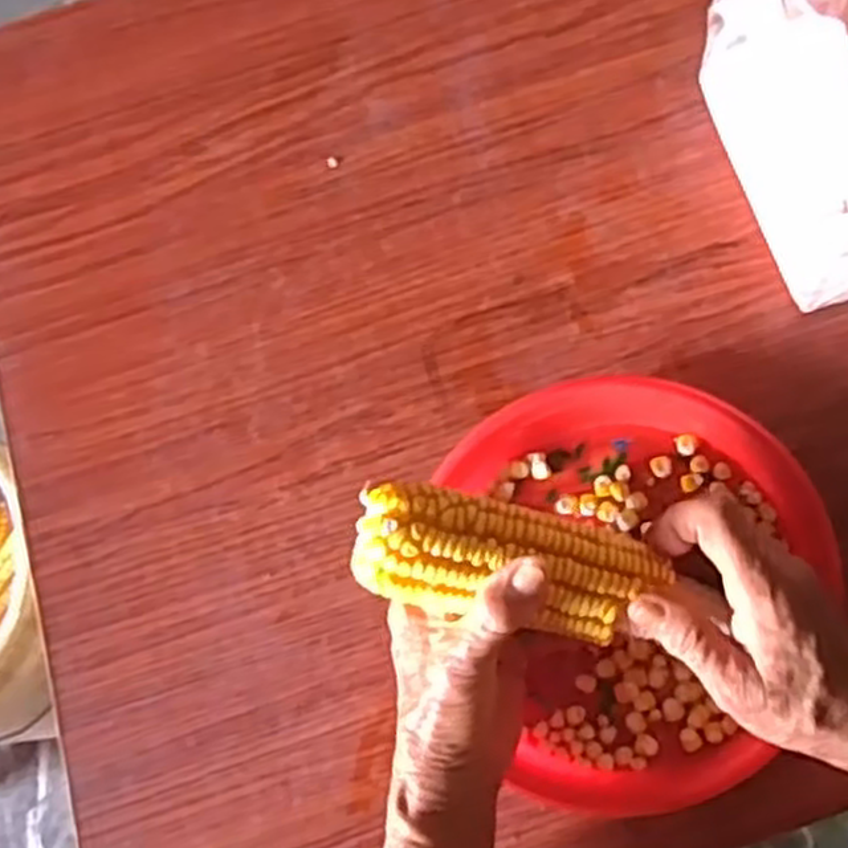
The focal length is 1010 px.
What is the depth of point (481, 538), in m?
0.408
